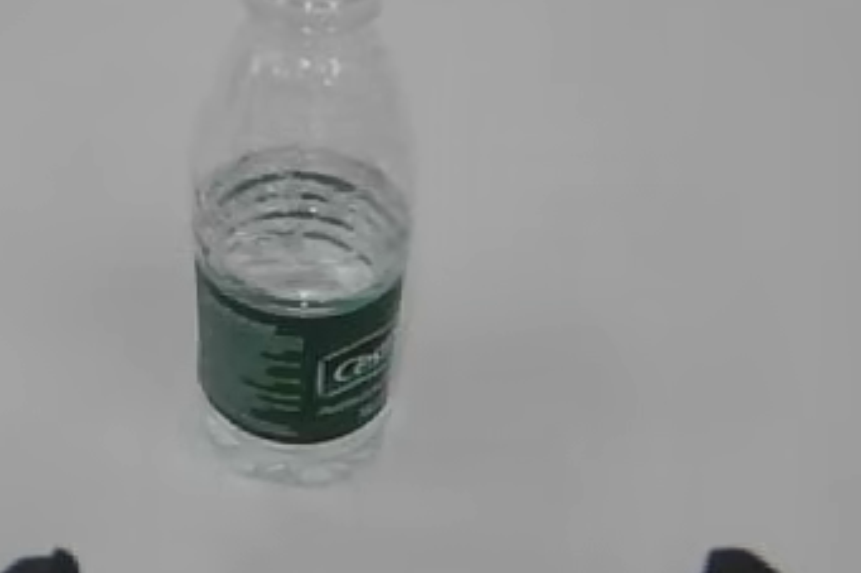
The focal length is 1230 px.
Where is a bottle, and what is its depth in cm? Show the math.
Pixel: (299, 165)
Endpoints: (195, 188), (410, 188)
Apparent size = 410 - 195 = 215 px
Physical size: about 5.4 cm
Depth = focal length * physical size / apparent size = 1230 * 5.4 / 215 = 30.9 cm
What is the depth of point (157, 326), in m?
0.41
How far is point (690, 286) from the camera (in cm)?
45.0
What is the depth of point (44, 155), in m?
0.47
